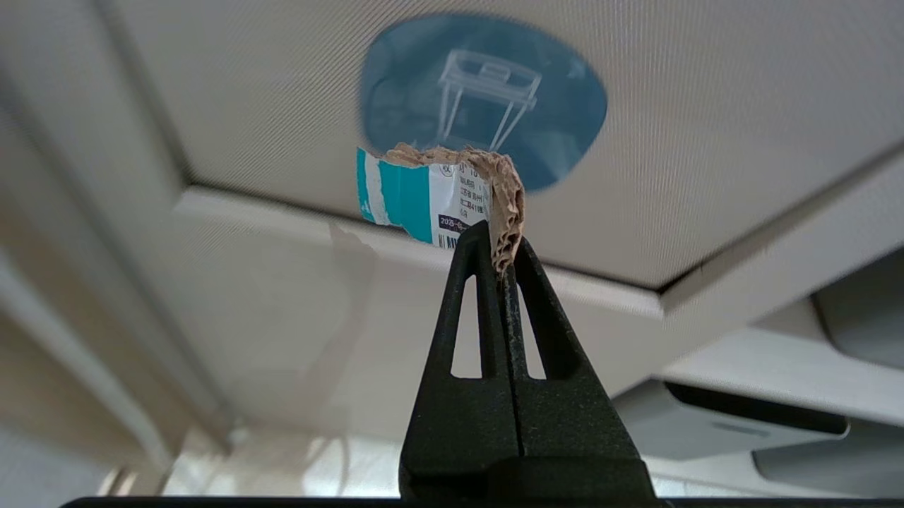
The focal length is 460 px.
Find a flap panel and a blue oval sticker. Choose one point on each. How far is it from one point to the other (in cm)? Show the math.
Flap panel: at (706, 106), depth ≈ 17.8 cm
Blue oval sticker: at (558, 91), depth ≈ 17.8 cm
Difference in the image plane ≈ 5.9 cm
Depth difference = 17.8 − 17.8 = 0.0 cm
Total distance = √(difference in the image plane² + depth difference²) = √(5.9² + 0.0²) = 5.9 cm
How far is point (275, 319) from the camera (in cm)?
35.2
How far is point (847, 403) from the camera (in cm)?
43.9
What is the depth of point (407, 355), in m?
0.393
